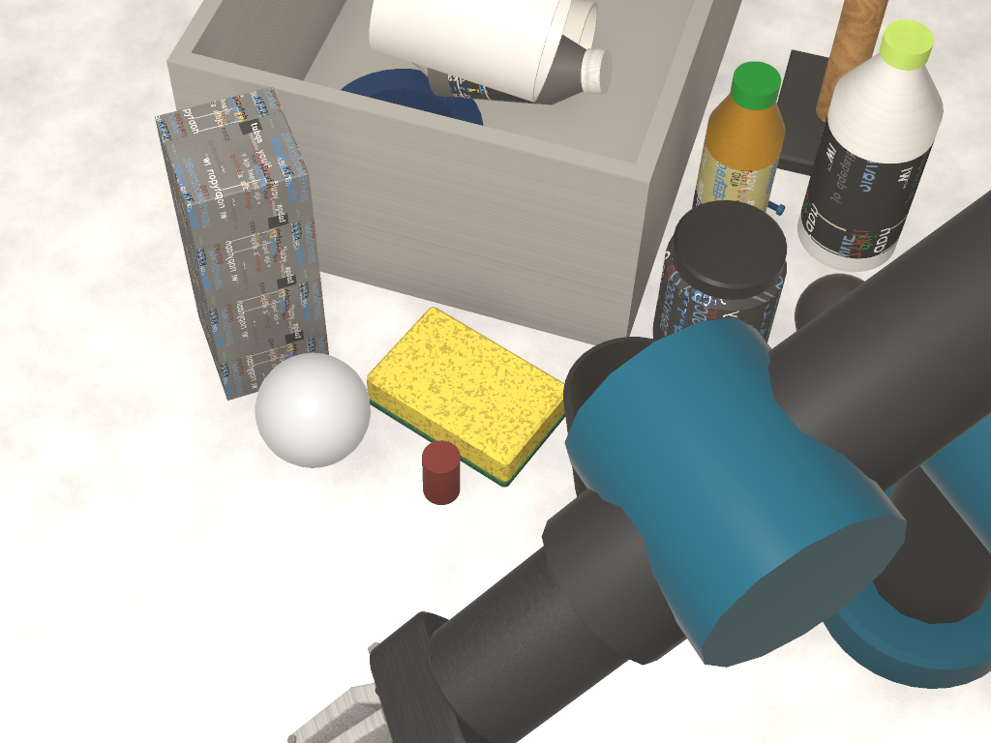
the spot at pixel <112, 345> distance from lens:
105.7 cm
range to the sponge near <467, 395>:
100.5 cm
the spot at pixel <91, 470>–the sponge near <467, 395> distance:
23.9 cm
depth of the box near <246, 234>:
91.2 cm
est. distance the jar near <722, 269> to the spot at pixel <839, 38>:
23.2 cm
